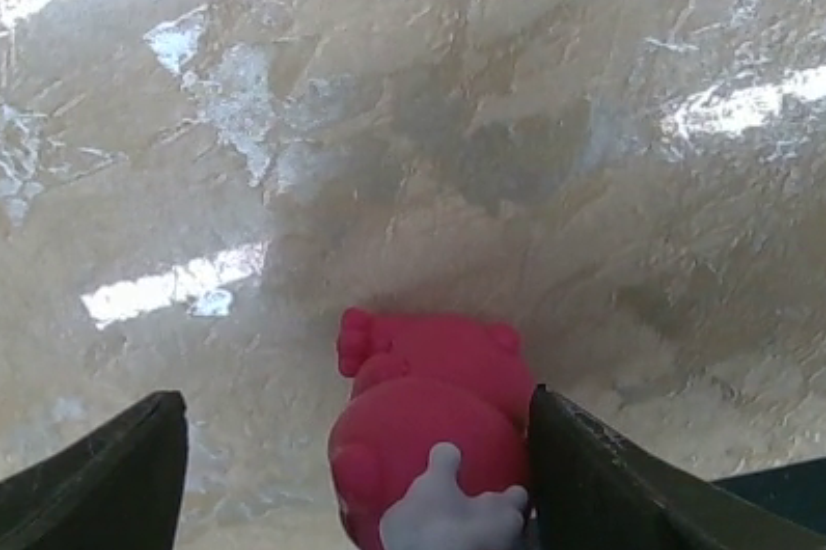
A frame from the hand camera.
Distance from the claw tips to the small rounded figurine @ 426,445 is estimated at 2cm.
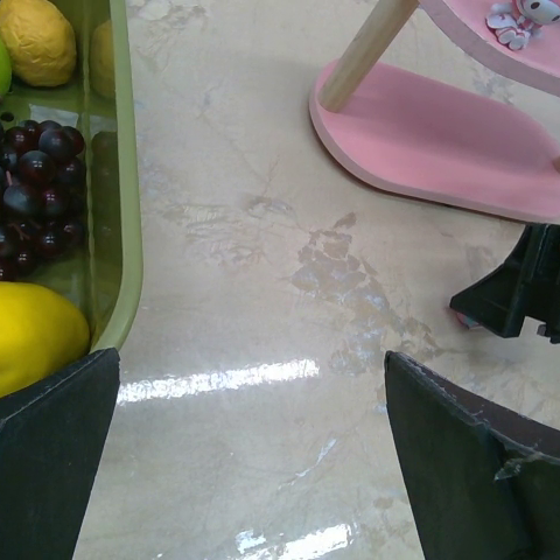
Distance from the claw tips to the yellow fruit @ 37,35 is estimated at 31cm.
